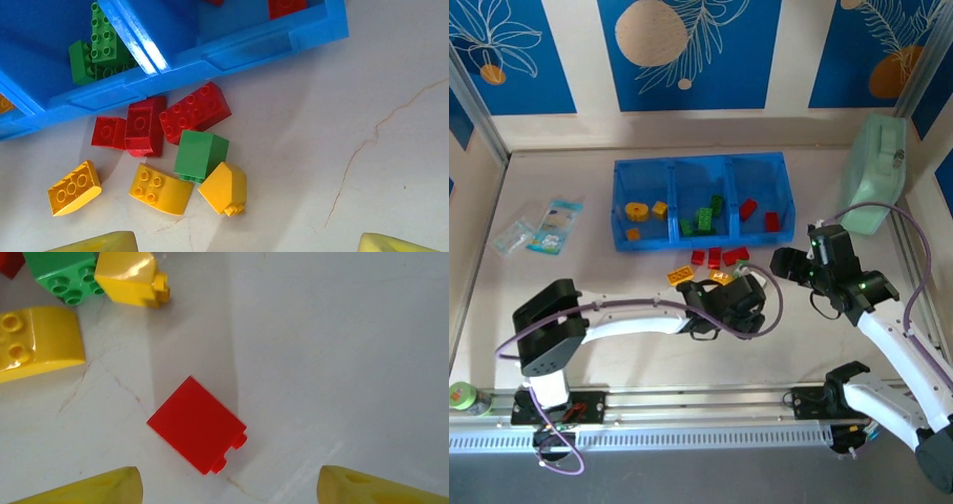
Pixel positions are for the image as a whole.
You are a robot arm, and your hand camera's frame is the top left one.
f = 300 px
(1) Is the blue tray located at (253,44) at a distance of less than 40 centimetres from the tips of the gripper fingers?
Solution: Yes.
